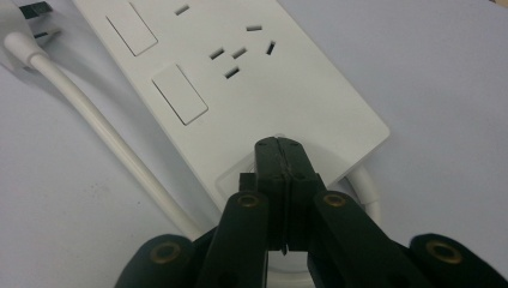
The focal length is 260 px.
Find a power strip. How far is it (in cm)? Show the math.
Location: (237, 82)
Endpoints: (160, 123), (296, 25)
Apparent size = sqrt((296 - 160)^2 + (123 - 25)^2) = 168 px
True size ≈ 8.4 cm
Distance from the camera = focal length * true size / apparent size = 260 * 8.4 / 168 = 13.0 cm
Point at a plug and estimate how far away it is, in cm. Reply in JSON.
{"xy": [19, 47], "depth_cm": 12.8}
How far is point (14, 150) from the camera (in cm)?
14.2
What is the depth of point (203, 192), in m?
0.14
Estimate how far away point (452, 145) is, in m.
0.14
